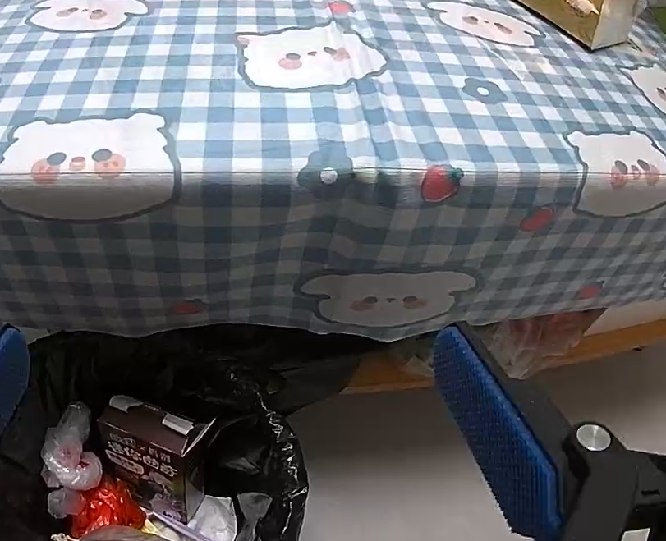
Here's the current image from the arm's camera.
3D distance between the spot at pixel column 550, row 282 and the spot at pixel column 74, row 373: 16 in.
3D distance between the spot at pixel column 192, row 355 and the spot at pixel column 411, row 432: 15 in.
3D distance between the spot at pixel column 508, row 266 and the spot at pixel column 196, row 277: 8 in.
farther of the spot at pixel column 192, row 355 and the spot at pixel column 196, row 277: The spot at pixel column 192, row 355.
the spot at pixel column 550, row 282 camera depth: 15 in.
